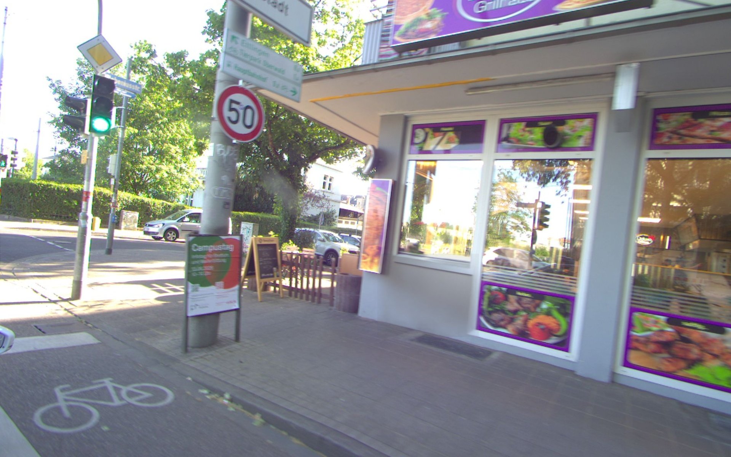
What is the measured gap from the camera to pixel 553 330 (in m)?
4.62

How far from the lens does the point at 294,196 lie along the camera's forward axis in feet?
48.9

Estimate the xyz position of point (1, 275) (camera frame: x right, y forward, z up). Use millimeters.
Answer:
(-6540, 6719, -626)

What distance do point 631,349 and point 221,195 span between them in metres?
36.3

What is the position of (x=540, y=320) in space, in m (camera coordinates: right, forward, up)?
(2.19, 4.76, -0.99)

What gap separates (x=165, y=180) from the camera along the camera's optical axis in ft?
76.6

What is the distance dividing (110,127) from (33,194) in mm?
17220

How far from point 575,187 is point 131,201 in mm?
22241

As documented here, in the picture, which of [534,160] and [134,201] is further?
[134,201]

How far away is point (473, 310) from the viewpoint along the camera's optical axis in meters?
5.21

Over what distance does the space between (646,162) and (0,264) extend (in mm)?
11351

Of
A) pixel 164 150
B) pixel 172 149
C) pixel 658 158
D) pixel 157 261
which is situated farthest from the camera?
pixel 164 150

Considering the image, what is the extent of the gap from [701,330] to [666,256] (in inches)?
564

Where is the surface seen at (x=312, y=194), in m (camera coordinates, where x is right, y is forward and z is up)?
(-5.53, 37.98, 4.27)

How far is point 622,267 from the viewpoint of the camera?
166 inches

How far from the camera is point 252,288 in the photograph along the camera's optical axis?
7.59m

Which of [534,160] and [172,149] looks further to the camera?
[172,149]

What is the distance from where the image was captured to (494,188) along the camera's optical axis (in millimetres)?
5175

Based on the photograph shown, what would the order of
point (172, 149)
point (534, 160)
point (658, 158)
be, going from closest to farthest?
point (658, 158) → point (534, 160) → point (172, 149)

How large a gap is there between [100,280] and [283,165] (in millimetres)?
7719

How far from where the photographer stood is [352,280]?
6405 millimetres

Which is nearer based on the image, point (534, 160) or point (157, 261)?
point (534, 160)

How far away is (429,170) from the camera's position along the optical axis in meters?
7.35
